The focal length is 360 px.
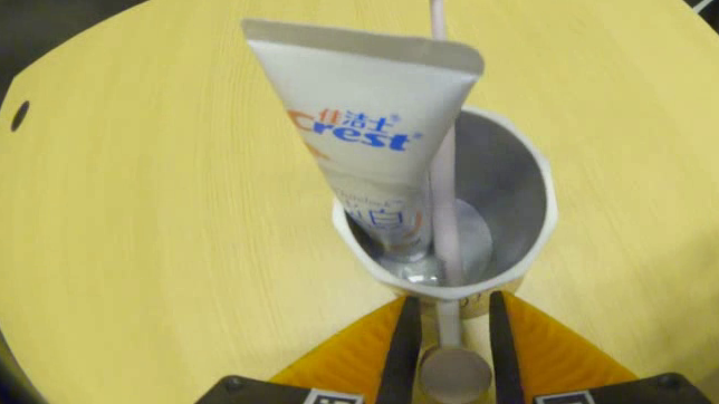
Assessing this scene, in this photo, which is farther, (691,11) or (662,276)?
(691,11)

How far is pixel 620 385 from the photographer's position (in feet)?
0.188

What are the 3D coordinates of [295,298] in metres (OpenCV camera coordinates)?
(-0.042, 0.066, 0.210)

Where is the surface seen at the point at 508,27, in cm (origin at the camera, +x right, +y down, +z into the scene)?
(12.8, -18.0, 26.6)

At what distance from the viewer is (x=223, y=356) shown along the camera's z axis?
0.687 feet

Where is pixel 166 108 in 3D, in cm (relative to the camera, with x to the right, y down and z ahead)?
(-18.3, -8.5, 28.5)

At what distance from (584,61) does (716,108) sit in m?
0.162

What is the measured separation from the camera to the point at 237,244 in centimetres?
23.2

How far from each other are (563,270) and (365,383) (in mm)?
164

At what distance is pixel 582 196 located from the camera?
0.206 metres

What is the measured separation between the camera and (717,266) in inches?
6.57

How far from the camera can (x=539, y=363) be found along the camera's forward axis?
0.084 m

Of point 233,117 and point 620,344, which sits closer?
point 620,344

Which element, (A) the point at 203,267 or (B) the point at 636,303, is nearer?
(B) the point at 636,303

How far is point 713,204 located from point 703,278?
0.244 ft

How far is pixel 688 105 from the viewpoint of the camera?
0.701ft

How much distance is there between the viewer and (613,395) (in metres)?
0.055

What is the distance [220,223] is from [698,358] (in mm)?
361

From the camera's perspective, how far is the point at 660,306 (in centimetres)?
17.0

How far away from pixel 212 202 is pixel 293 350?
0.414 feet

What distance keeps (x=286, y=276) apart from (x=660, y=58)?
402mm
